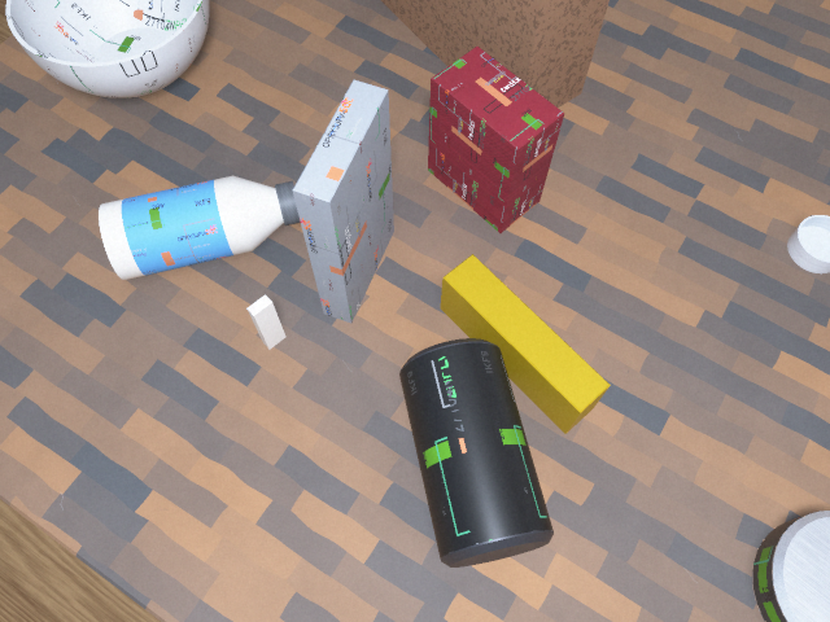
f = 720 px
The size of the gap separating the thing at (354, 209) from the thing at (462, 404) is 59 mm.
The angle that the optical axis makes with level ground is 64 deg.
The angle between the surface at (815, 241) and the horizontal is 0 deg.
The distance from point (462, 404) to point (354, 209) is 129 mm.
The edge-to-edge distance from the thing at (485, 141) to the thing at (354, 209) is 57 mm.
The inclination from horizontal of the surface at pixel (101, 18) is 46 deg.
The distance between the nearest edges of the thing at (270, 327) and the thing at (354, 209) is 31 mm.
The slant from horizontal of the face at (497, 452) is 15 deg.
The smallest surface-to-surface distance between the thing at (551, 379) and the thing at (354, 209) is 54 mm.
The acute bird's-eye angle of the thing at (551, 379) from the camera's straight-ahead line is 42 deg.
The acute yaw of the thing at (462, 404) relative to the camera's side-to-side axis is 78 deg.
